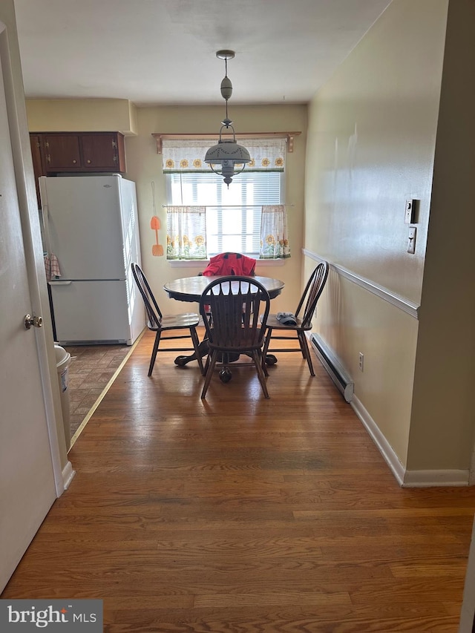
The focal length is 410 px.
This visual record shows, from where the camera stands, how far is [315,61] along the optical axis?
3141 mm

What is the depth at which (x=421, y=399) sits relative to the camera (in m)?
2.01

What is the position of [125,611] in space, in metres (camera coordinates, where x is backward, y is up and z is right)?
(-1.45, -1.03, -0.39)

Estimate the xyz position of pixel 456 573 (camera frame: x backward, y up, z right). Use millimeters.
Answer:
(-1588, -984, 838)

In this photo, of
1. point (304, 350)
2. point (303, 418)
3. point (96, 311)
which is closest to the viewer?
point (303, 418)

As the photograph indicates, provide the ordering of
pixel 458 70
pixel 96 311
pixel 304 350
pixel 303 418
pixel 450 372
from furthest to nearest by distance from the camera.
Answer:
pixel 96 311, pixel 304 350, pixel 303 418, pixel 450 372, pixel 458 70

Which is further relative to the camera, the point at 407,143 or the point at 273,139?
the point at 273,139

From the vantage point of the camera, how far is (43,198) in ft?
13.0

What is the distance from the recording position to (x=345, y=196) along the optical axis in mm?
3123

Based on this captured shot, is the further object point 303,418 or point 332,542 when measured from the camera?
point 303,418

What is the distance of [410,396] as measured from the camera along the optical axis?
2.02m

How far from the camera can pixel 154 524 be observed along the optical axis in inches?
72.5

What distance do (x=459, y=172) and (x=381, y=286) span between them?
74 cm

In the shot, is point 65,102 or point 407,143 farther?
point 65,102

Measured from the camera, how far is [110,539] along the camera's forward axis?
1763 millimetres

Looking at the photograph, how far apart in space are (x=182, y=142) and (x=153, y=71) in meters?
1.29

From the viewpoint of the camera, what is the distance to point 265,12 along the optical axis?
2.31 meters

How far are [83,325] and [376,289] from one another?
9.99ft

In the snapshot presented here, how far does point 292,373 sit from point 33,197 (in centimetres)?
239

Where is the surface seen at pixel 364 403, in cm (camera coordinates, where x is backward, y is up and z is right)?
(-271, -57, 83)

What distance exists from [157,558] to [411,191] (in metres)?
1.98

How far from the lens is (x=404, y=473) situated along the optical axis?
2.08 m

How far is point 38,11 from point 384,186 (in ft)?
6.95
